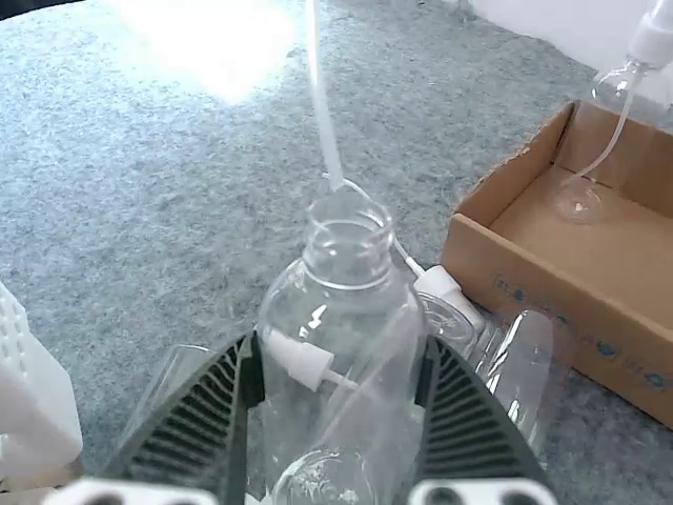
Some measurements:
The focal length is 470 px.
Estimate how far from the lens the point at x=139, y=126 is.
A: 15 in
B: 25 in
A
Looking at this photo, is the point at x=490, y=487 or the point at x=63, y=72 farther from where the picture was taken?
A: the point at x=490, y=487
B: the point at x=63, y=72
B
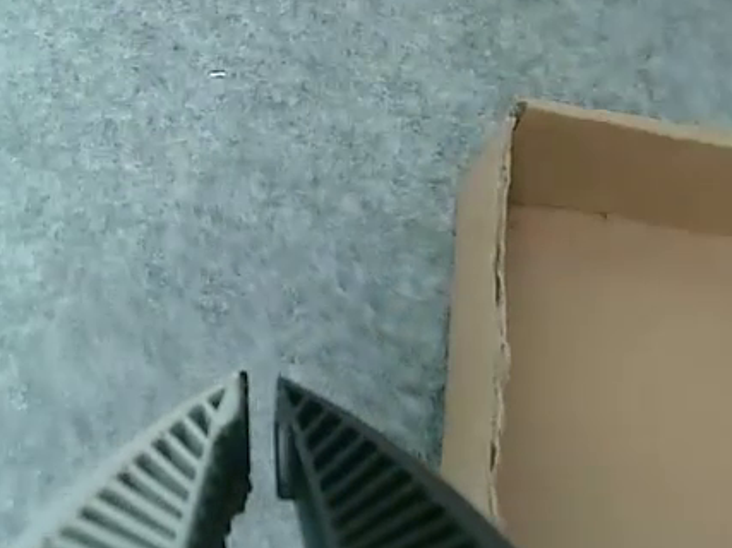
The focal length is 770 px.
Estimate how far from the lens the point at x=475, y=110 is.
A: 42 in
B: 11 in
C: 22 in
B
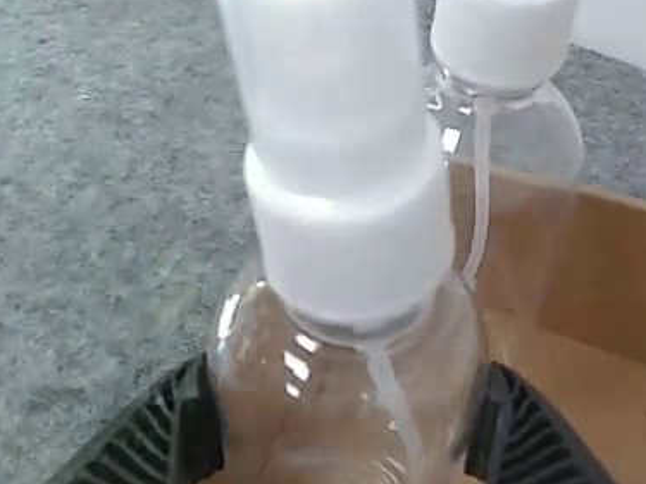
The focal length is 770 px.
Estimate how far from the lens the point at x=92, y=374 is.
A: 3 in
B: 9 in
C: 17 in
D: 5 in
B
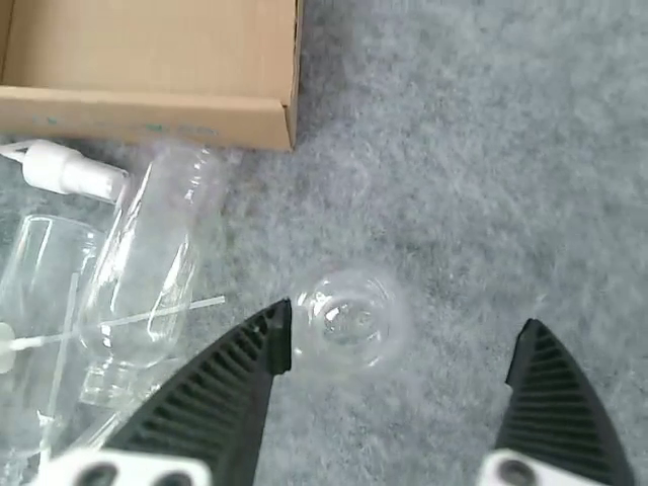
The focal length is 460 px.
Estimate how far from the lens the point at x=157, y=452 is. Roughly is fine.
3 in.
